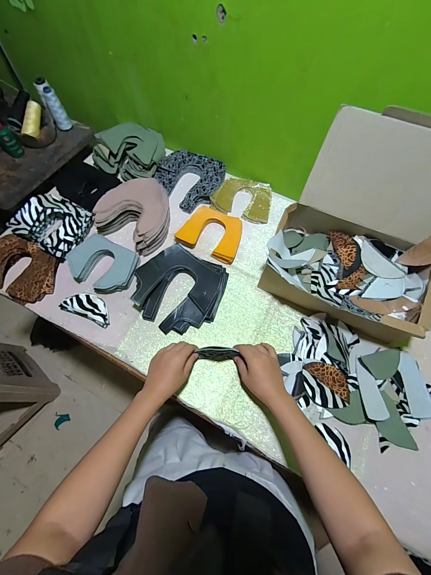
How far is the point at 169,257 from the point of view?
23.42 inches

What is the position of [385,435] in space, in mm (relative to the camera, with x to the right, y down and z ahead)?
(320, 278, 472)

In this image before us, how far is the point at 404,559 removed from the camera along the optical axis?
25.7 cm

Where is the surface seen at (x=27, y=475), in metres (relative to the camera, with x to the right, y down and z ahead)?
(-0.758, 0.756, 1.011)

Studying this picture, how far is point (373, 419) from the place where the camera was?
1.534ft

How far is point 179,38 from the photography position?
20.77 inches

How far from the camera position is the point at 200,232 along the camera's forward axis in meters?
0.64

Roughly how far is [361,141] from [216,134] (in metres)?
0.36

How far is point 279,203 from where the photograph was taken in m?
0.73

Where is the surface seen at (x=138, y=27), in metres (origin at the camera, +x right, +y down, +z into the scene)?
(-0.170, -0.571, 0.550)

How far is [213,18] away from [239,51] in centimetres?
6.8

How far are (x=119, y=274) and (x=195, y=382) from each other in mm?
294

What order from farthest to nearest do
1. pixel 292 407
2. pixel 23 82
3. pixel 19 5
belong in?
pixel 23 82
pixel 19 5
pixel 292 407

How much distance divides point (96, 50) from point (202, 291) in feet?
2.25

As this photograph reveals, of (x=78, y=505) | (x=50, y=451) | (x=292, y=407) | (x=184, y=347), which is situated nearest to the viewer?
(x=78, y=505)

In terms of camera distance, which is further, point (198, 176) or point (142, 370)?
point (198, 176)

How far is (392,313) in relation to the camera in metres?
0.54

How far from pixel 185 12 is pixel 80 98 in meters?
0.49

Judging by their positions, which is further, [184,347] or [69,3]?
[69,3]

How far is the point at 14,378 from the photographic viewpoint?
3.116ft

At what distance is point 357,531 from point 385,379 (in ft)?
0.99

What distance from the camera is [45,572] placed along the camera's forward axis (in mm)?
212

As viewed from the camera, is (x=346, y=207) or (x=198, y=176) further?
(x=198, y=176)
